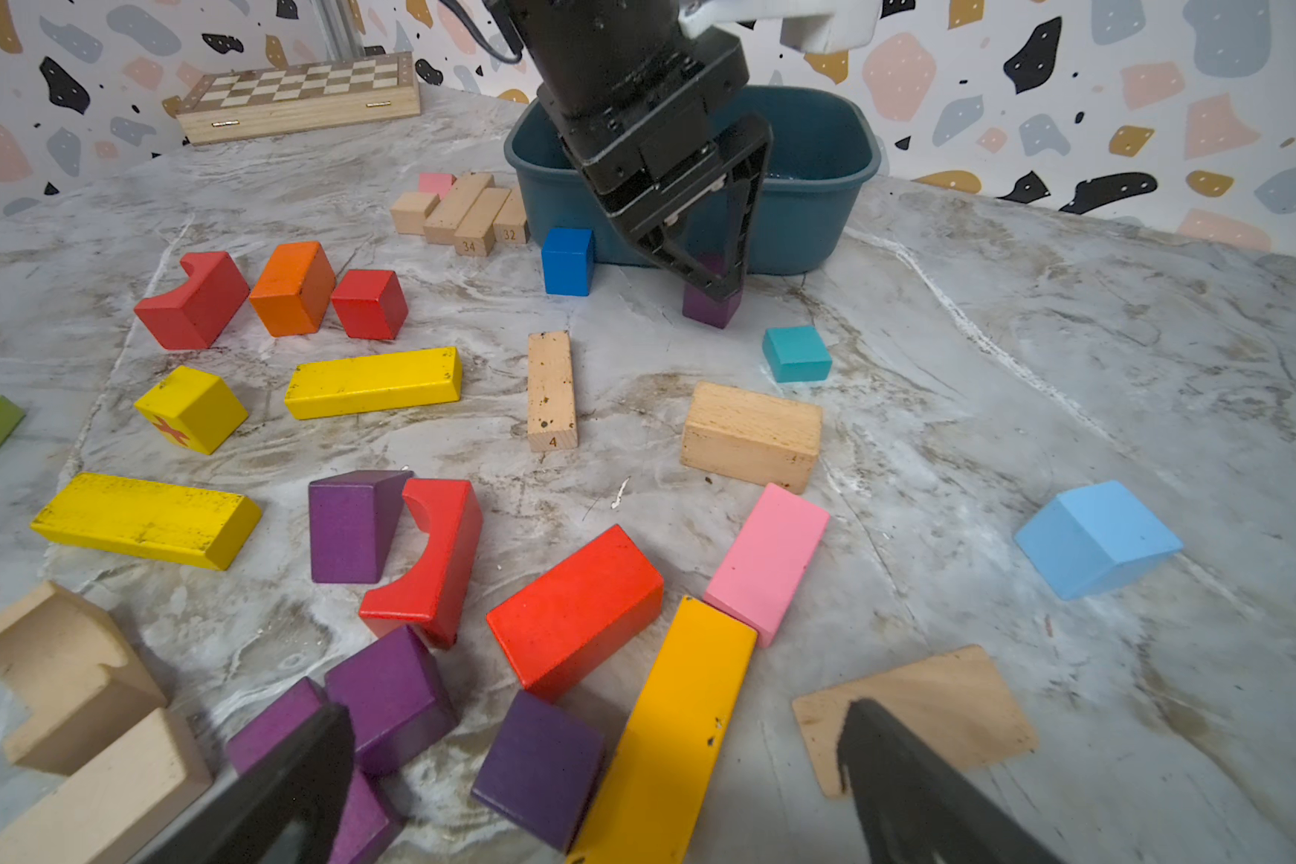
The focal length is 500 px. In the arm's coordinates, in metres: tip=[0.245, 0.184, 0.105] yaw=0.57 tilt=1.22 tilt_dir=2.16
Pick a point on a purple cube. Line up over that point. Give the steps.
Purple cube: pixel (537, 763)
Where the gripper would land: (614, 809)
Error right in the image ≈ -0.022 m
Error up in the image ≈ 0.009 m
Image right, in the arm's axes = (cos(yaw), sin(yaw)) = (cos(0.57), sin(0.57)) = (0.842, 0.540)
Image up, in the arm's axes = (-sin(yaw), cos(yaw)) = (-0.540, 0.842)
Move = error right × image right + error up × image up = -0.022 × (0.842, 0.540) + 0.009 × (-0.540, 0.842) = (-0.023, -0.004) m
New position = tip + move = (0.245, 0.184) + (-0.023, -0.004) = (0.222, 0.180) m
Distance to move = √((-0.023)² + (-0.004)²) = 0.023 m
Lined up before the move (within 0.02 m)? 0.023 ≥ 0.02, so no
